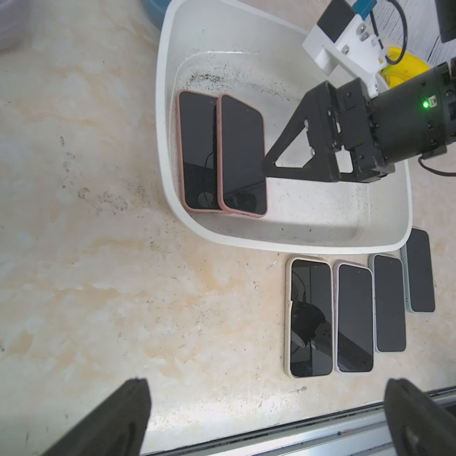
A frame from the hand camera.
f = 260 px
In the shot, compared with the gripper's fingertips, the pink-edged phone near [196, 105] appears higher.
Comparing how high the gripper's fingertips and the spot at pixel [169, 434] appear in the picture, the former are higher.
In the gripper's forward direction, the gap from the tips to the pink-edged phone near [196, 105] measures 29 cm.
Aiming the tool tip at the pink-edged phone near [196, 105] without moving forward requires 8 cm to the left and 8 cm up.
